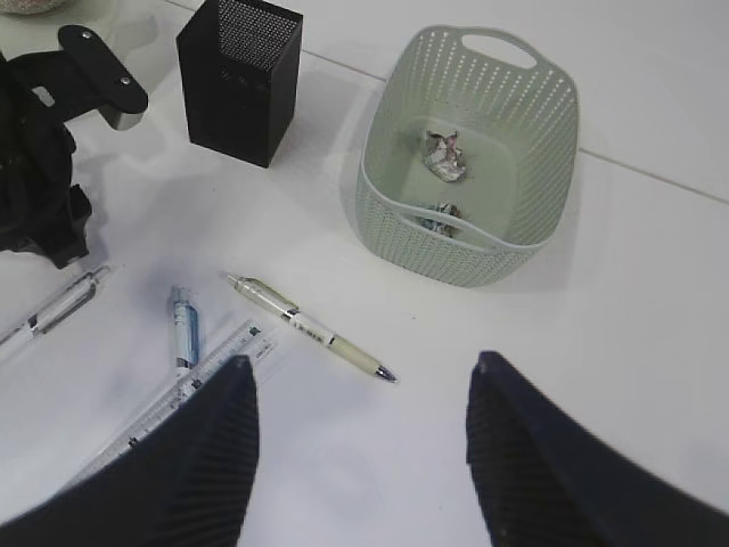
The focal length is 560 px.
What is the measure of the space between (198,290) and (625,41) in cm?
57.9

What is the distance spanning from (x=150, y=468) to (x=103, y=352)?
34.2 centimetres

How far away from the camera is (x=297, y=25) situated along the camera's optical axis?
0.427 metres

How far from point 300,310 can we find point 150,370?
11.0 cm

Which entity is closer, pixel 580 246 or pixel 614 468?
pixel 614 468

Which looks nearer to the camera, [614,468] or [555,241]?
[614,468]

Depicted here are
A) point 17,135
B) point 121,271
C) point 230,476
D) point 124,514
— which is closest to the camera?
point 124,514

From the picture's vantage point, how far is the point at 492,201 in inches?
19.93

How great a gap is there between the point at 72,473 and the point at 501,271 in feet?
1.015

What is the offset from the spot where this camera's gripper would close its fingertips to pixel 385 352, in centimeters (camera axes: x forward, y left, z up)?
(29.3, -1.6, -5.0)

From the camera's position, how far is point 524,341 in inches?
17.29

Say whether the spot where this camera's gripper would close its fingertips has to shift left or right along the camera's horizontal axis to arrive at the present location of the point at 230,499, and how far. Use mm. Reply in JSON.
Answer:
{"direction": "left", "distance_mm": 22}

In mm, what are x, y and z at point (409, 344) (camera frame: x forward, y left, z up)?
(422, -33, -70)

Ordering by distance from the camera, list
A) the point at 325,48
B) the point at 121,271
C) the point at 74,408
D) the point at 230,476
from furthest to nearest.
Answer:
the point at 325,48, the point at 121,271, the point at 74,408, the point at 230,476

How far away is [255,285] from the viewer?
0.417 metres

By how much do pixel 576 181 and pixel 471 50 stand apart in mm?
163

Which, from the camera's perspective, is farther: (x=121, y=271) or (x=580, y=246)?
(x=580, y=246)

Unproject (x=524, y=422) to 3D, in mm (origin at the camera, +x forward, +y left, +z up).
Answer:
(88, -25, -27)

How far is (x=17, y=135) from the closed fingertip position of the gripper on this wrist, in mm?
247

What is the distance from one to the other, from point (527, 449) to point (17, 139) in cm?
29.0

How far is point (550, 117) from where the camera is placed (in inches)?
19.54

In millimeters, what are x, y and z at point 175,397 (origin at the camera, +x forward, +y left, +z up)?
(368, 124, -95)

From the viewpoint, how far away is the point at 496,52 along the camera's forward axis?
2.042ft

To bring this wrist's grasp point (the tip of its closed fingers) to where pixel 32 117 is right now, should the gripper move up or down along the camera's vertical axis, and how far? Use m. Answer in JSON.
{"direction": "up", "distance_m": 0.091}

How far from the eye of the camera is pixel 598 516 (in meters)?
0.064

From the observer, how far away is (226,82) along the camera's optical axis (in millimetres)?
415

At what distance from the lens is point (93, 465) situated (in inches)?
13.52
